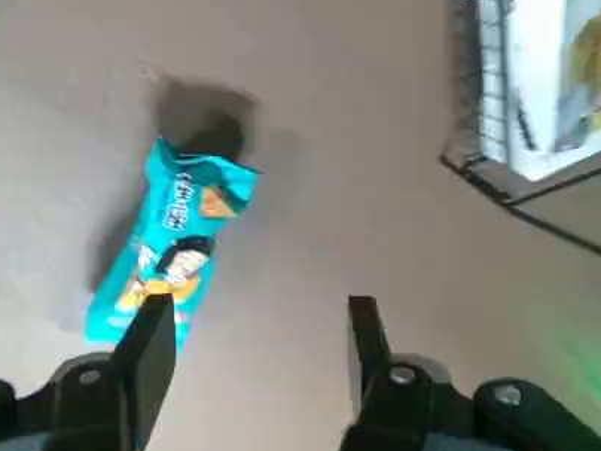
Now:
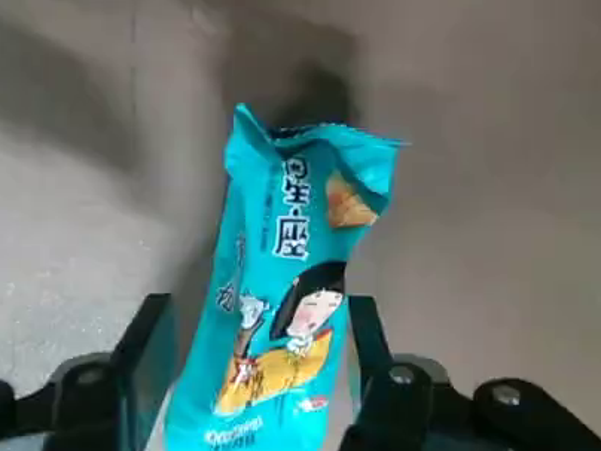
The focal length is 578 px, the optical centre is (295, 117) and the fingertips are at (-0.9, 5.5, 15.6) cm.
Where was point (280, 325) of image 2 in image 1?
[161, 265]
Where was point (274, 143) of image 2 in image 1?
[175, 161]
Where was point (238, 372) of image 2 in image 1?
[132, 287]
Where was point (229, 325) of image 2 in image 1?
[132, 260]
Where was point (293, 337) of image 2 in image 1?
[170, 274]
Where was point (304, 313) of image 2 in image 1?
[178, 261]
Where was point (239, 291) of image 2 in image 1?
[140, 242]
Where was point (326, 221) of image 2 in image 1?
[199, 211]
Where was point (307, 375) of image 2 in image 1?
[178, 298]
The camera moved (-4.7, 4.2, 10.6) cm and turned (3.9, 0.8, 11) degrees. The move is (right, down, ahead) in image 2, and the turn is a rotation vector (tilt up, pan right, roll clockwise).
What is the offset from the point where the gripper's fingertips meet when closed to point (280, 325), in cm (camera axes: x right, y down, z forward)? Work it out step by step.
In image 1: (161, 265)
Lens distortion: small
Without the rotation = (161, 265) rotated by (-3.9, -0.8, -11) degrees = (185, 332)
Shift in x = 185 - 280 = -95 px
Pixels from centre = 185 - 295 = -110 px
Depth = (focal length * move right - pixels from centre * move ahead) / shift = (578 * (-4.7) - (-110) * 10.6) / (-95) = (-2716.6 - (-1166)) / (-95) = -1550.6 / (-95) = 16.3 cm
Right of the camera = (x - centre x) * depth / focal length = (280 - 295) * 16.3 / 578 = -0.4 cm
Down from the camera = (y - centre y) * depth / focal length = (325 - 117) * 16.3 / 578 = 5.9 cm
Offset = (right, down, depth) - fingertips = (-0.4, 5.9, 16.3) - (-0.9, 5.5, 15.6) = (0.5, 0.4, 0.7) cm
Is that point where the fingertips would close? maybe
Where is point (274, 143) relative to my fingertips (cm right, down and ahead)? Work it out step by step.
In image 1: (175, 161)
Lens distortion: small
Without the rotation = (175, 161) rotated by (-3.9, -0.8, -11) degrees = (180, 224)
Shift in x = 180 - 274 = -94 px
Pixels from centre = 180 - 295 = -115 px
Depth = (focal length * move right - pixels from centre * move ahead) / shift = (578 * (-4.7) - (-115) * 10.6) / (-94) = (-2716.6 - (-1219)) / (-94) = -1497.6 / (-94) = 15.9 cm
Right of the camera = (x - centre x) * depth / focal length = (274 - 295) * 15.9 / 578 = -0.6 cm
Down from the camera = (y - centre y) * depth / focal length = (143 - 117) * 15.9 / 578 = 0.7 cm
Offset = (right, down, depth) - fingertips = (-0.6, 0.7, 15.9) - (-0.9, 5.5, 15.6) = (0.3, -4.8, 0.3) cm
Is that point where the fingertips would close? no
